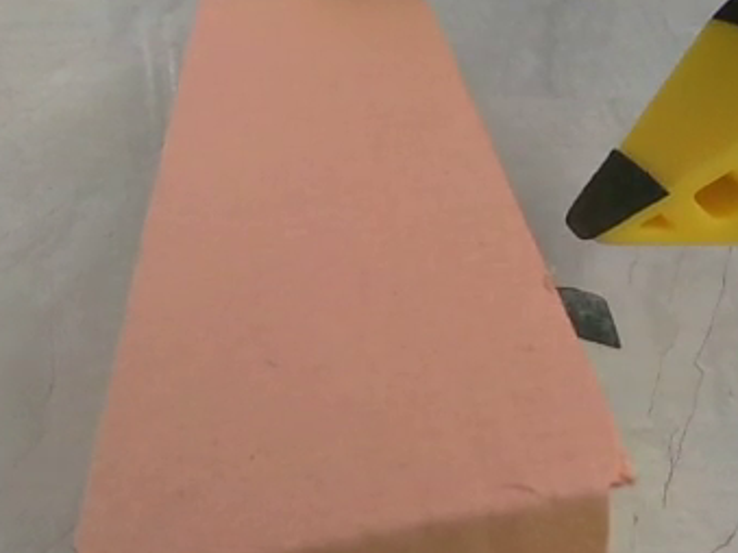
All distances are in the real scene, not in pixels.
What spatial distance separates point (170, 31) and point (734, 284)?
25.3 cm

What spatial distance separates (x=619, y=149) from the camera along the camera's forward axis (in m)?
0.199

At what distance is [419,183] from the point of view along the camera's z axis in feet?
0.316

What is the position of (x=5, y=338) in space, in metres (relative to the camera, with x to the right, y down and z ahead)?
(-0.099, 0.017, 0.229)

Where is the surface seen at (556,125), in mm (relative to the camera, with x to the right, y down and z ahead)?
(72, -58, 333)

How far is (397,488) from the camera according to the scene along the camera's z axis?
62 millimetres

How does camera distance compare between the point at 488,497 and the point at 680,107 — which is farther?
the point at 680,107

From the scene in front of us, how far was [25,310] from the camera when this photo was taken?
0.238 metres

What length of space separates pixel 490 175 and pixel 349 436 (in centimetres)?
4.1

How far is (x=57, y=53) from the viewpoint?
0.355m

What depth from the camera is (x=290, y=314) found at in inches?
3.09

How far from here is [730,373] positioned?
23.6cm

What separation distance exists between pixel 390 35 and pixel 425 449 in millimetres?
86

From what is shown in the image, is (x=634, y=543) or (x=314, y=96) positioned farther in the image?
(x=634, y=543)

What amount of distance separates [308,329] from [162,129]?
255 millimetres

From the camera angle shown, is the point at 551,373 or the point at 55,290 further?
the point at 55,290

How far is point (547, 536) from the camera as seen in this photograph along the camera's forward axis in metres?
0.062

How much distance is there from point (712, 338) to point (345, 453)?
0.207 m

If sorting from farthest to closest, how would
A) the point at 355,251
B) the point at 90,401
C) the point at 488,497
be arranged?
the point at 90,401
the point at 355,251
the point at 488,497

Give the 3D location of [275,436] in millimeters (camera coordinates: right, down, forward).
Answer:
(-7, 13, 67)

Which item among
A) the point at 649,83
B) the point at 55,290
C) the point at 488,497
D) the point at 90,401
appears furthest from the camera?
the point at 649,83

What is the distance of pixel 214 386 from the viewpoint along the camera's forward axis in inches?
2.82

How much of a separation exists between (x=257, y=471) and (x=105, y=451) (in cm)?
1.3
